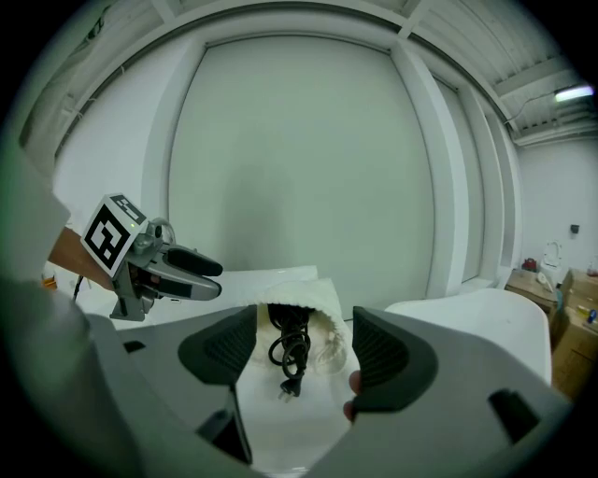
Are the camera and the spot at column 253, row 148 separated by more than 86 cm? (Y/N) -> N
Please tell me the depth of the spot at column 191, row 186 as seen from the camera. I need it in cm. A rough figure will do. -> ~58 cm
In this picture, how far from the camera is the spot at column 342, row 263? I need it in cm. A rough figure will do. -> ~68 cm
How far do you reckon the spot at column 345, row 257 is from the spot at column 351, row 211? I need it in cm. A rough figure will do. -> ~23 cm
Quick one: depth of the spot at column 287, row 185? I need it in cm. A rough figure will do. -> ~62 cm
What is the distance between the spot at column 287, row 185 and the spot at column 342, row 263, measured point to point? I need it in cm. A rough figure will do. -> ~46 cm
